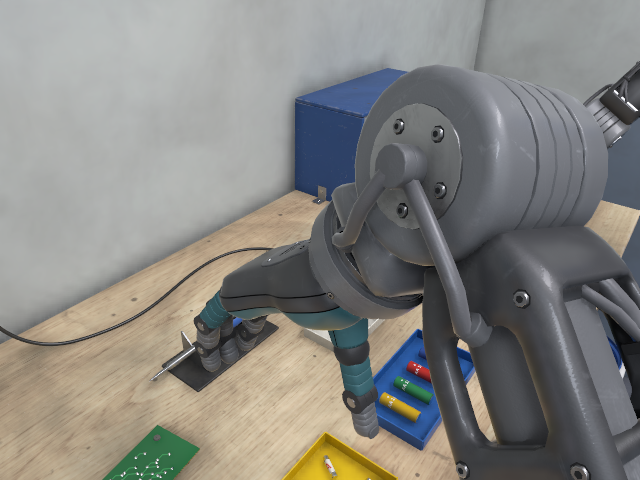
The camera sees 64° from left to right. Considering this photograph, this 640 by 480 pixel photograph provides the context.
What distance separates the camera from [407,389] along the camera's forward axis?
0.611 m

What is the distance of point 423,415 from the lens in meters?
0.592

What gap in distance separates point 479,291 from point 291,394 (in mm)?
490

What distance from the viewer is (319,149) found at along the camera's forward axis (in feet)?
3.343

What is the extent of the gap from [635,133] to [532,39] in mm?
419

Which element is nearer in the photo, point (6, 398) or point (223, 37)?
point (6, 398)

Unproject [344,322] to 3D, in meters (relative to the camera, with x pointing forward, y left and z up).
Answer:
(0.251, -0.012, -0.041)

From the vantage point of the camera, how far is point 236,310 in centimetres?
29.6

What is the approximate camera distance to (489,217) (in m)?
0.157

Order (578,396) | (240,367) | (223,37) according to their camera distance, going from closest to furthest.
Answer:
(578,396) < (240,367) < (223,37)

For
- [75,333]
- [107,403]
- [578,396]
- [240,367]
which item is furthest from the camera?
[75,333]

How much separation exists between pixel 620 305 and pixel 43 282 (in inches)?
28.33

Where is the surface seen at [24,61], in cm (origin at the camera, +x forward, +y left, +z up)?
(59.1, 34.3, 20.7)

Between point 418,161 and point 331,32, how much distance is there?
3.123 ft

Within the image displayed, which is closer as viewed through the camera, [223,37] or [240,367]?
[240,367]

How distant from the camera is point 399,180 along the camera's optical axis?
0.552 feet

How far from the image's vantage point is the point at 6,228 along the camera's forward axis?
0.638 meters

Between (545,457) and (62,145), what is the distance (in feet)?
2.218

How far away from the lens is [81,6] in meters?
0.622

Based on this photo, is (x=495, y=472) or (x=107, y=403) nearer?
(x=495, y=472)

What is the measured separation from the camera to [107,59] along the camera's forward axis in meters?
0.671

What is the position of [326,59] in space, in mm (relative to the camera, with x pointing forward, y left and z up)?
(1051, -13, 373)

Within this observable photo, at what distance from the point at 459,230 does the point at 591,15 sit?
1.624 meters
